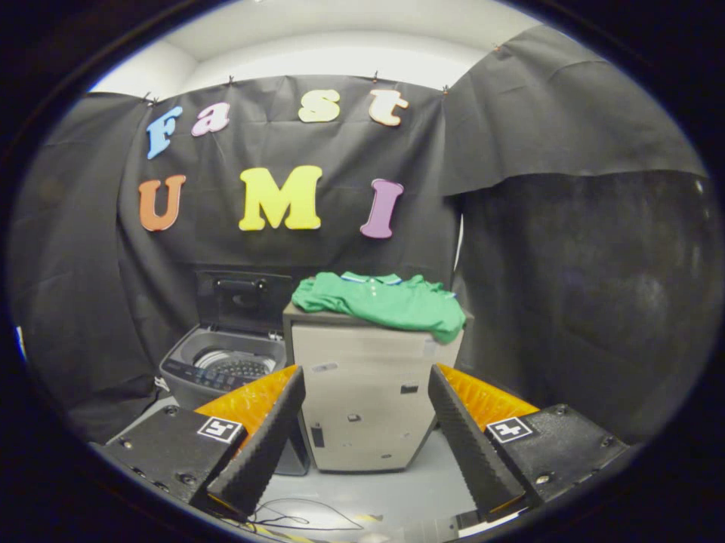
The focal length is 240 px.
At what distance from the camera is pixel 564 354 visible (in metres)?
0.456

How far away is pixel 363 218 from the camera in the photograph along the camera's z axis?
1.028 metres

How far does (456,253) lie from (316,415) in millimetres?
953

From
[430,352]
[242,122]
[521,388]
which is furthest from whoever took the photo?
[242,122]

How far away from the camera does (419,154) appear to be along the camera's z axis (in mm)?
1003

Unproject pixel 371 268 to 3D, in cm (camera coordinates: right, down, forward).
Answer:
(3.9, -1.4, 109.3)

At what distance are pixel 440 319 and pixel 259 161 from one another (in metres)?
0.999

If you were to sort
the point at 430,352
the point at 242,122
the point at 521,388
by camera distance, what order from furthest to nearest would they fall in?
1. the point at 242,122
2. the point at 521,388
3. the point at 430,352

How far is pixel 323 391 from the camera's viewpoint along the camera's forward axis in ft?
1.634

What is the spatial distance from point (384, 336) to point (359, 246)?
0.666 meters

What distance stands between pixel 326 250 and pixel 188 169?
846 millimetres

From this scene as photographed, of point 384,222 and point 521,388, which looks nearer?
point 521,388

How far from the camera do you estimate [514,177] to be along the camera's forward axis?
0.635m

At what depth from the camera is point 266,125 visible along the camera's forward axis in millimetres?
850

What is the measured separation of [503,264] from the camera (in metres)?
0.769

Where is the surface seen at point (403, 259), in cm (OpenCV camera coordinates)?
(18.6, -6.1, 109.4)

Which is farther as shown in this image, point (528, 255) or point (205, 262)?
point (205, 262)

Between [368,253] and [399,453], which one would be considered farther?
[368,253]

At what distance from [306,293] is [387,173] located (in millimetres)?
788

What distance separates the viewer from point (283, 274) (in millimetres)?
1030

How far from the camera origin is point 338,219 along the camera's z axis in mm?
1013

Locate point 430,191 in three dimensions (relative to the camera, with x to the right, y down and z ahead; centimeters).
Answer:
(30.7, -41.6, 102.0)

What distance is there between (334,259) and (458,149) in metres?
0.793
